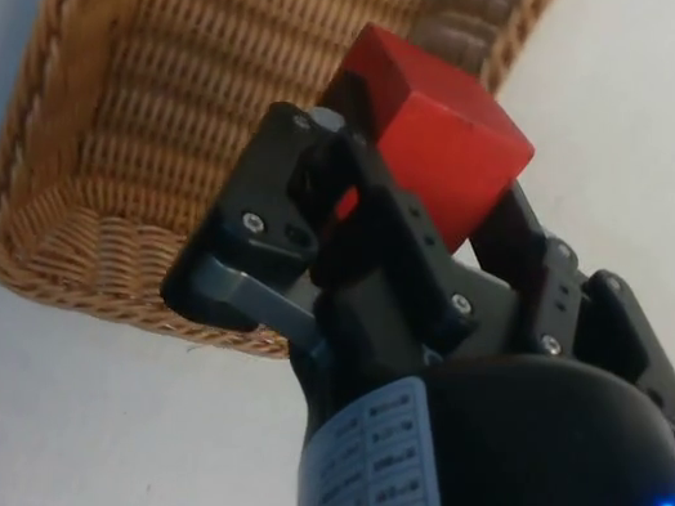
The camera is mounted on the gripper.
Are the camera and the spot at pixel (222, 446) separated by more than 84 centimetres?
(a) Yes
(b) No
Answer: (b)
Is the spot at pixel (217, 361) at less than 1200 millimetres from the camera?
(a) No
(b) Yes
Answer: (b)
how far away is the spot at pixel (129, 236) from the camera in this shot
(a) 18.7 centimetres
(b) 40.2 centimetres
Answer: (b)
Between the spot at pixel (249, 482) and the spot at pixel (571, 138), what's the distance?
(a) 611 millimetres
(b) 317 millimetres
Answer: (b)
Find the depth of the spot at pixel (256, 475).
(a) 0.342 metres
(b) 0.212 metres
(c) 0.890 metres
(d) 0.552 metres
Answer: (d)
